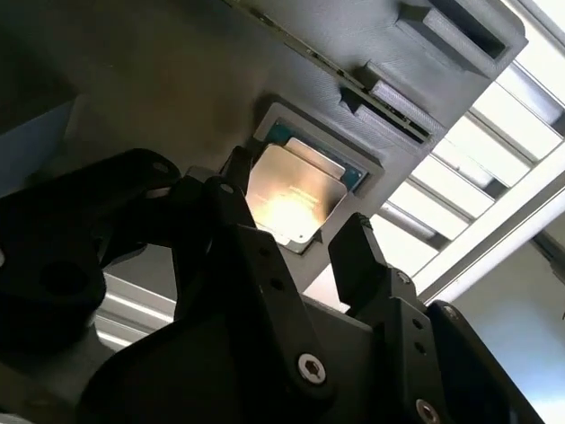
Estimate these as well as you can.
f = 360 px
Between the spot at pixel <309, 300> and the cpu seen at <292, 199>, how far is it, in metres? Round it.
About 0.08 metres.
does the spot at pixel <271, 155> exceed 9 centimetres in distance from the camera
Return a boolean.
True
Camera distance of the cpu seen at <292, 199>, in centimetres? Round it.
About 16 centimetres.
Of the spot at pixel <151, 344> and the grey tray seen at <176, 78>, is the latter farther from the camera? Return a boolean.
True
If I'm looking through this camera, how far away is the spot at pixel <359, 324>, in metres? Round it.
About 0.09 metres.
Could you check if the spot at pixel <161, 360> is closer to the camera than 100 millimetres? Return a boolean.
True
